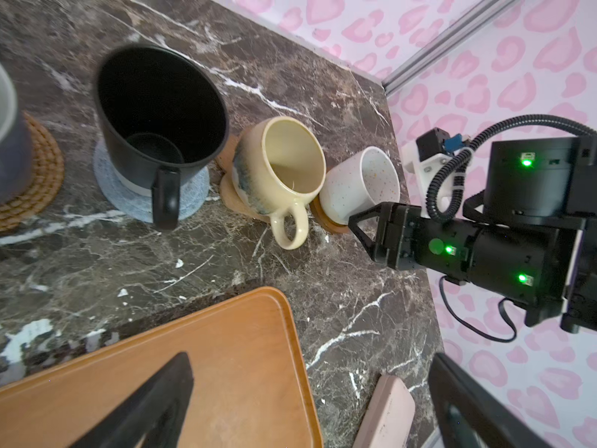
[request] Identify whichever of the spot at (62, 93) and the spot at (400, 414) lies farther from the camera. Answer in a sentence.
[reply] Given the spot at (62, 93) and the spot at (400, 414), the farther one from the lens is the spot at (400, 414).
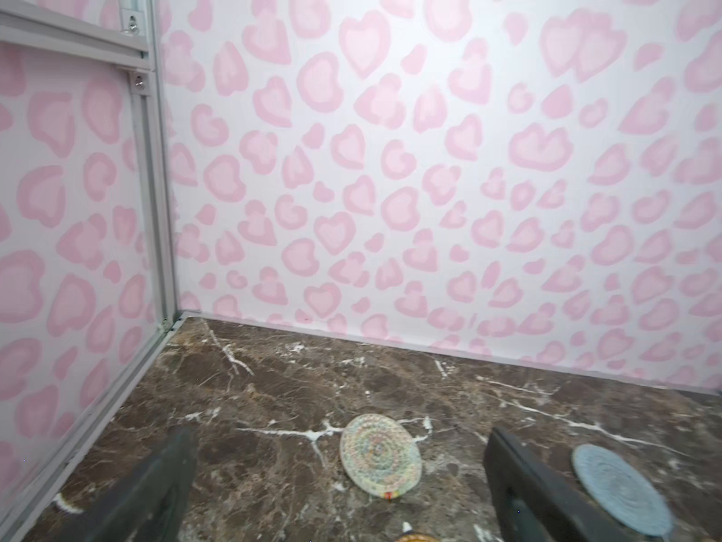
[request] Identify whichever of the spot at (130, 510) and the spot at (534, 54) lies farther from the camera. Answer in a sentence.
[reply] Given the spot at (130, 510) and the spot at (534, 54), the farther one from the lens is the spot at (534, 54).
